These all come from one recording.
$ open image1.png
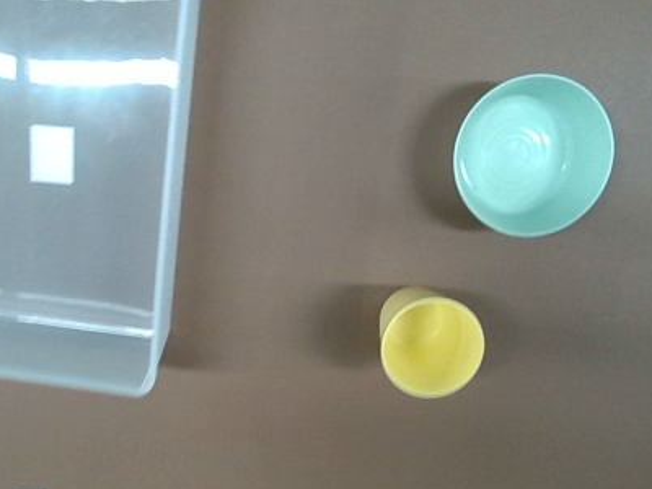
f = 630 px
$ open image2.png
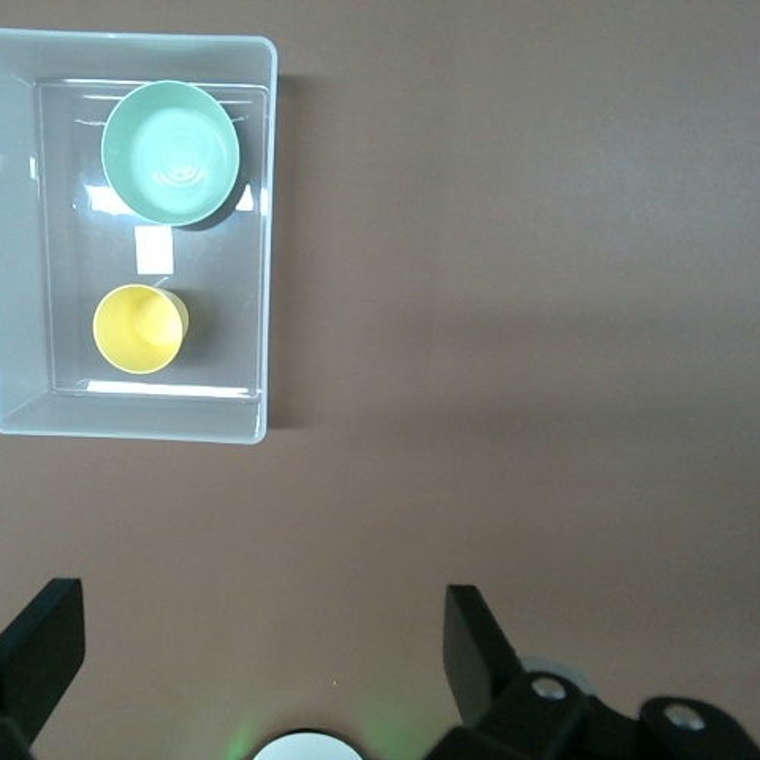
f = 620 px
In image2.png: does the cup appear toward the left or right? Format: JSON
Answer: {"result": "left"}
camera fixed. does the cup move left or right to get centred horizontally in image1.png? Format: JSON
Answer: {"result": "left"}
